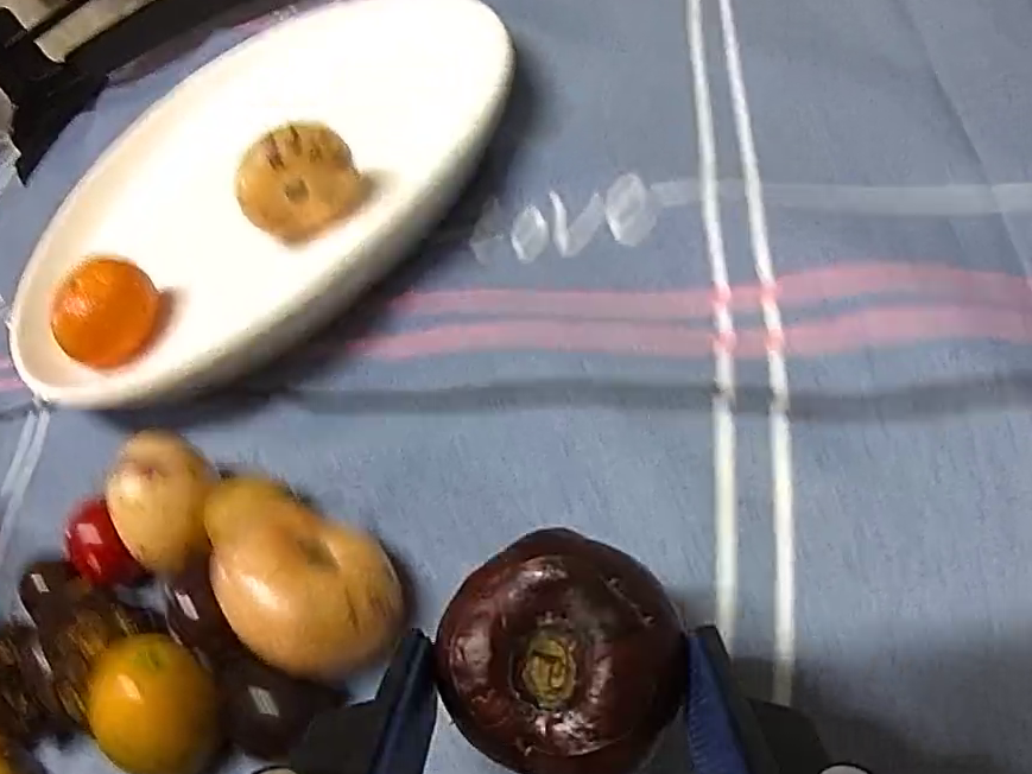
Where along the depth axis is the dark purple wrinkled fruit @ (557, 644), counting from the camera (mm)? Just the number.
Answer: 109
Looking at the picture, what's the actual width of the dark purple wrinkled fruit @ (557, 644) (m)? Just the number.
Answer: 0.040
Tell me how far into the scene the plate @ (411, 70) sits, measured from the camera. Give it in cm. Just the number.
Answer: 29.7
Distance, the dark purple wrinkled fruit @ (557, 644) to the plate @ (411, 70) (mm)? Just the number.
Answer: 290
